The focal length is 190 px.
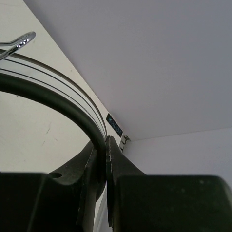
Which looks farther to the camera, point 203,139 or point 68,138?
point 203,139

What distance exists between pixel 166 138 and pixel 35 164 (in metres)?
0.473

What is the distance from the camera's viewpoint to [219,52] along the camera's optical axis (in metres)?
0.463

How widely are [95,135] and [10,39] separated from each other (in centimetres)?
45.5

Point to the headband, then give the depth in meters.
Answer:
(52, 91), 0.094 meters

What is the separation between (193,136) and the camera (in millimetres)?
664

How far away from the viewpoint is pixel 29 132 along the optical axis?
1.435ft

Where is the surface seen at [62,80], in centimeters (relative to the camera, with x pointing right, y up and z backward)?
(-3.1, 2.0, -10.8)

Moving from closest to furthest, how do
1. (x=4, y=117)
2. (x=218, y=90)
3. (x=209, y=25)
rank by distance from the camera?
1. (x=4, y=117)
2. (x=209, y=25)
3. (x=218, y=90)

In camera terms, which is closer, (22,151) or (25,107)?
(22,151)

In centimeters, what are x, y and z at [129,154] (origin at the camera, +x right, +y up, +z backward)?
(5.3, -15.4, -75.6)

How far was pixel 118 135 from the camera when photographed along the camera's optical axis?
73.9 centimetres

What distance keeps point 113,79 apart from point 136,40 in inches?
5.76

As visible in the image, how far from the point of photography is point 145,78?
0.575 m

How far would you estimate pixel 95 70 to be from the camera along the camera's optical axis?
0.602 meters

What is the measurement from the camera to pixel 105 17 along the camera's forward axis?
0.480m

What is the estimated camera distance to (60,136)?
0.508 metres

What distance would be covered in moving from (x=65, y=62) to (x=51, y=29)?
0.097 metres
